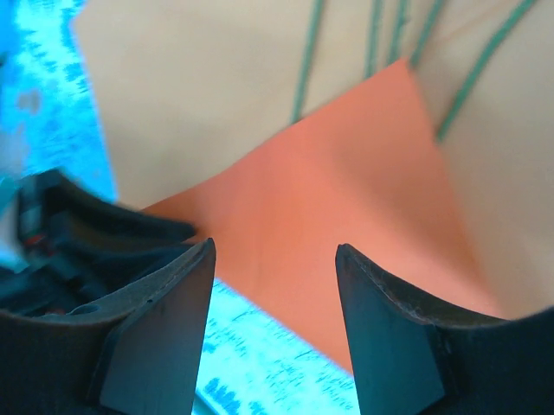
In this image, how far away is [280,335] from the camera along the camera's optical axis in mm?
268

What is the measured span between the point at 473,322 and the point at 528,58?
0.590 feet

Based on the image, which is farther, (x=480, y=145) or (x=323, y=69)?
(x=323, y=69)

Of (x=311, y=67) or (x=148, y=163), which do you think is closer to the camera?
(x=311, y=67)

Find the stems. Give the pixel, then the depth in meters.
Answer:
(308, 61), 0.245 meters

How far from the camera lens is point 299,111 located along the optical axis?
250 mm

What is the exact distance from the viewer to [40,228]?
0.201 metres

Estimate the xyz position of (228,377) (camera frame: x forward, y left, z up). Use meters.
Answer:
(0.298, 0.045, -0.151)

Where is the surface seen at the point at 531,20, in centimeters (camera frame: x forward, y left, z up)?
(17.6, -13.2, 9.7)

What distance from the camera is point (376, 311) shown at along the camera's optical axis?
8.9cm

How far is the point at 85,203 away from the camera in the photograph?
23.9 centimetres

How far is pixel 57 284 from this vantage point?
222 mm

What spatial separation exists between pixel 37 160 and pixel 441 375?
0.556 meters

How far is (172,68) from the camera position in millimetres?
320

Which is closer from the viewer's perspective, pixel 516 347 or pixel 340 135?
pixel 516 347

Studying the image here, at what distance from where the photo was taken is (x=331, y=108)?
0.237 m

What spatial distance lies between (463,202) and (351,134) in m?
0.082

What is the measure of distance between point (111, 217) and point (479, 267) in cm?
25.0
